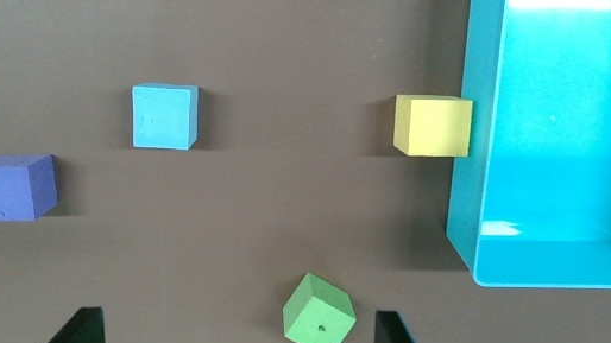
Work out where to send the fingers, relative to themselves, to reach the blue block located at x=164, y=107. Round it.
Answer: Approximately 10cm left, 7cm up and 32cm forward.
Should you shift left or right to be lined up with the resting block located at x=320, y=315?
Answer: From what I can see, right.
Need depth of the resting block located at x=320, y=315 from the camera. Round it.
Answer: Close to 52cm.
